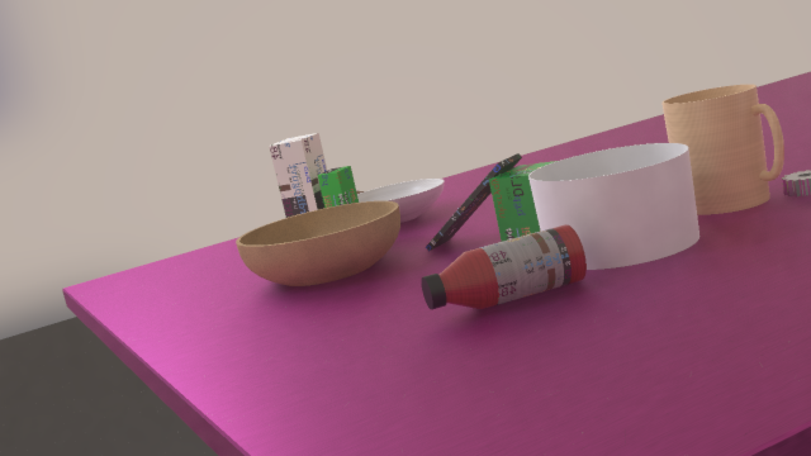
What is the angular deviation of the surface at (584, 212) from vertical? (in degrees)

2

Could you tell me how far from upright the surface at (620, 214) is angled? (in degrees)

2

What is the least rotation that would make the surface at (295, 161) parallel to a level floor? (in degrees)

90

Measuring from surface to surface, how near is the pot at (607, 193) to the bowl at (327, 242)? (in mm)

183

